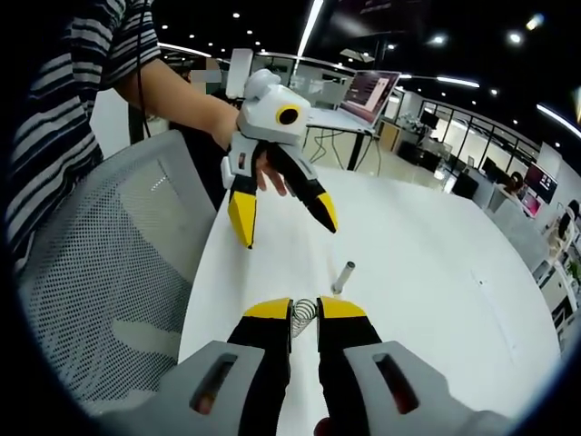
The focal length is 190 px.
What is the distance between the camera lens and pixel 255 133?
202 millimetres

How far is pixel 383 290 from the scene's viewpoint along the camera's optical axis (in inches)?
10.37

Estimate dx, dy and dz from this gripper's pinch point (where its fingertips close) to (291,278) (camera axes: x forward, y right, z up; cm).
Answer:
(13.5, -1.3, -2.5)

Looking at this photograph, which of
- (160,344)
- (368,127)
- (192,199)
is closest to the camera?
(160,344)

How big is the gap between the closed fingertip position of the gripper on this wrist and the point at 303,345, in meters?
0.10

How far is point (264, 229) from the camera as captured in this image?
0.33 metres

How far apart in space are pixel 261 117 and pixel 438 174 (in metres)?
5.89

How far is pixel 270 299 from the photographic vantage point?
228 millimetres

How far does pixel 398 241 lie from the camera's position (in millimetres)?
371

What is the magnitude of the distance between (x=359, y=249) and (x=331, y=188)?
22.0cm

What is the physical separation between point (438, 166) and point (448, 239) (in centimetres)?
570.1

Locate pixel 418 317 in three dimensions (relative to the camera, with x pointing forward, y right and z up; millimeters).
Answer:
(224, 184, -155)

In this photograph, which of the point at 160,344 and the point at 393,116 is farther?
the point at 393,116

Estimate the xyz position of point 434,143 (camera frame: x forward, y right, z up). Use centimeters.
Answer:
(423.2, 390.4, 207.3)

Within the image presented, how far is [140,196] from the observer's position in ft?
0.60

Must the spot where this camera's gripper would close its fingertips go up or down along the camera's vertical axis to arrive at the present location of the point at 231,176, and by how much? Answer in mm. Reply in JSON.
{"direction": "up", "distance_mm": 99}

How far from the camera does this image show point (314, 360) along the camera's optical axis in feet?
0.56

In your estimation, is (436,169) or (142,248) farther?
(436,169)

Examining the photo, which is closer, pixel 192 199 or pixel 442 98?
pixel 192 199

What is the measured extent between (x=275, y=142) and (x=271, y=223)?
0.16 m

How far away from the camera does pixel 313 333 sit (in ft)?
0.65

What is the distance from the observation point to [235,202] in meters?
0.16

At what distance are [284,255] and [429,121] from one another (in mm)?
5472

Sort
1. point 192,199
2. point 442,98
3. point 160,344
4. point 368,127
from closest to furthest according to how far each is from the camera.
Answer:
point 160,344
point 192,199
point 368,127
point 442,98

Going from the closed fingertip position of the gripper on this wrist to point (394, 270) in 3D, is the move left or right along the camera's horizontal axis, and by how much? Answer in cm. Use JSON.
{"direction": "right", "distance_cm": 16.6}

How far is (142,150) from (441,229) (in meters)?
0.69

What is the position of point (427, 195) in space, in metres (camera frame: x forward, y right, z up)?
(0.630, 0.504, 0.080)
